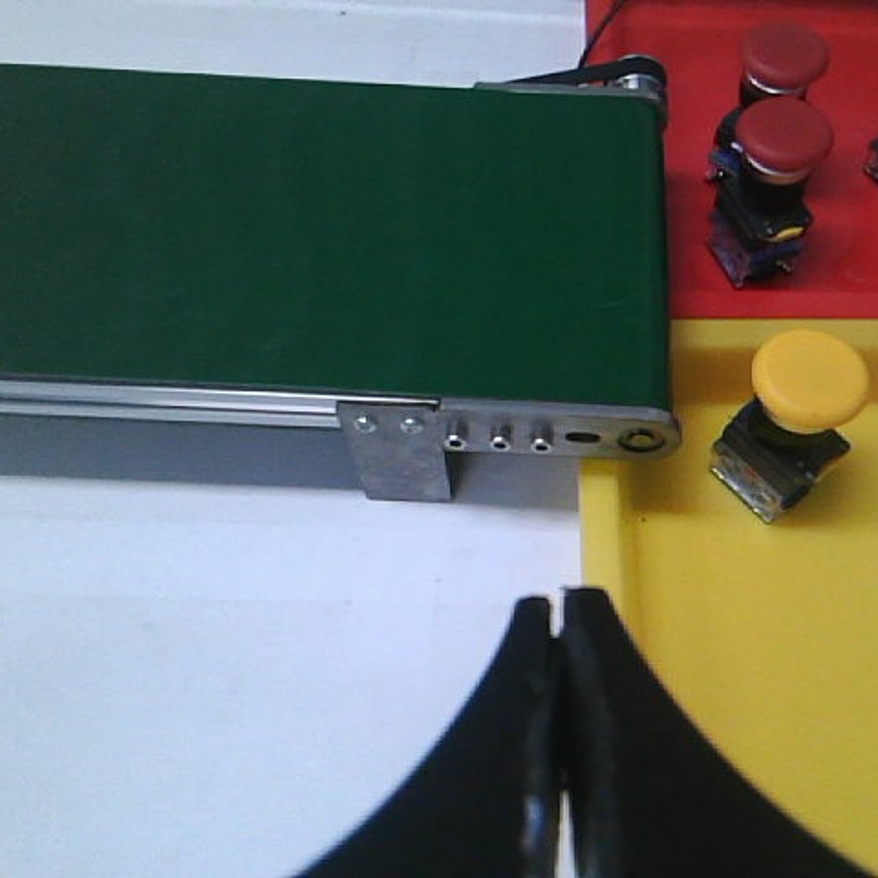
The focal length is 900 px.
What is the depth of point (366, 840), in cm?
6.5
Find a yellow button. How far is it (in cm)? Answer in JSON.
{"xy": [809, 379], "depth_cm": 29.4}
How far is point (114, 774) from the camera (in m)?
0.300
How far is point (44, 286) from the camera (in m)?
0.312
